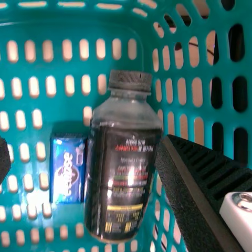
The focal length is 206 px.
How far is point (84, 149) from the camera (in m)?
0.22
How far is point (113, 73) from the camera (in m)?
0.19
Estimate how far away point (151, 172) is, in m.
0.19
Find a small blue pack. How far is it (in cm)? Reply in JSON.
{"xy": [68, 169], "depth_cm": 21.8}
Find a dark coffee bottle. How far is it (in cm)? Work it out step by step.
Position in the image: (122, 173)
Edges: (104, 242), (136, 71)
Apparent span = sqrt((136 - 104)^2 + (242 - 71)^2) = 174 px
Real span: about 16.2 cm
Depth = focal length * real span / apparent span = 206 * 16.2 / 174 = 19.2 cm
